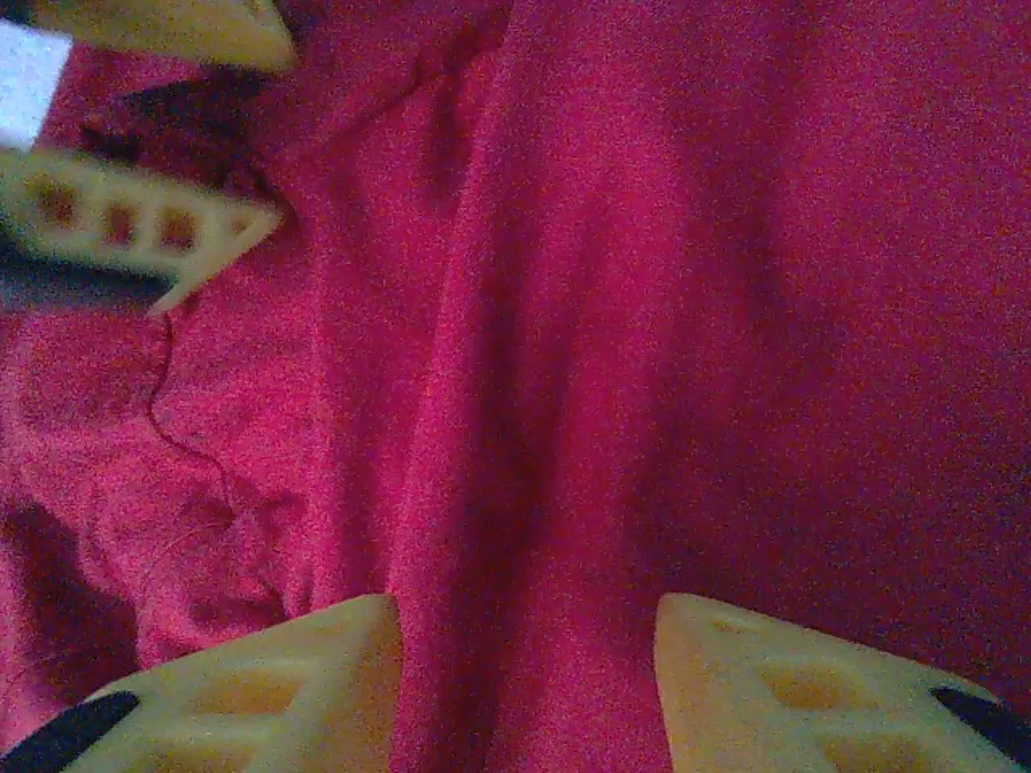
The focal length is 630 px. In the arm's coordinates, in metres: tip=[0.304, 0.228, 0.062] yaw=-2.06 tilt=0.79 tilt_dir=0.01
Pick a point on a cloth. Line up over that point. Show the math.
Cloth: pixel (635, 305)
Spot straight below the gripper: (601, 604)
Gap right in the picture: about 0.011 m
Gap up in the picture: about 0.058 m
Picture right, in the arm's axes = (cos(yaw), sin(yaw)) = (cos(-2.06), sin(-2.06)) = (-0.470, -0.883)
Picture up, in the arm's axes = (-sin(yaw), cos(yaw)) = (0.883, -0.470)
Move = gap right * picture right + gap up * picture up = 0.011 * (-0.470, -0.883) + 0.058 * (0.883, -0.470) = (0.046, -0.037) m
Target = tip + move = (0.304, 0.228) + (0.046, -0.037) = (0.350, 0.191) m
Length of the move = sqrt(0.046^2 + (-0.037)^2) = 0.059 m
Lined up before moving (within 0.02 m)? 0.059 >= 0.02, so no
